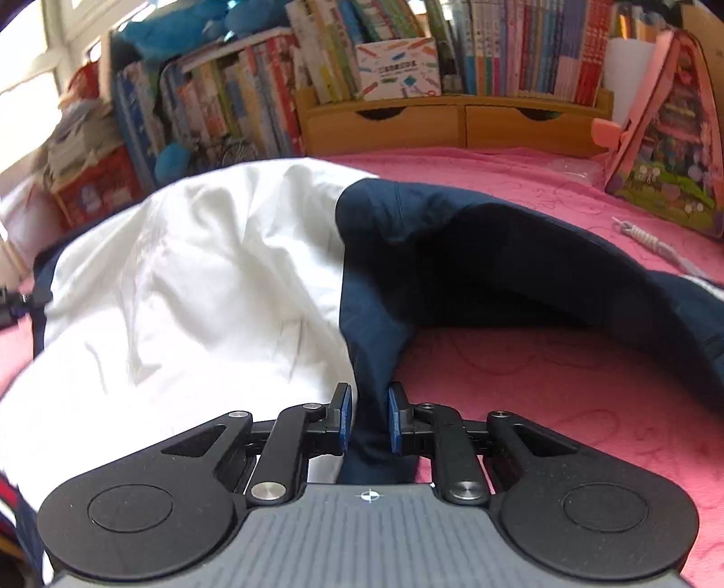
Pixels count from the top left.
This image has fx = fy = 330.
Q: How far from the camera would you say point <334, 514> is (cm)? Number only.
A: 5.0
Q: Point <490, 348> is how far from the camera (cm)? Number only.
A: 19.8
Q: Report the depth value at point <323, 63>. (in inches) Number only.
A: 17.5
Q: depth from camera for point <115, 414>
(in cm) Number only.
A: 18.1
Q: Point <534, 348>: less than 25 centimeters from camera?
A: Yes.
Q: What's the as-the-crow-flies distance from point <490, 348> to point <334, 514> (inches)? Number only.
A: 6.6
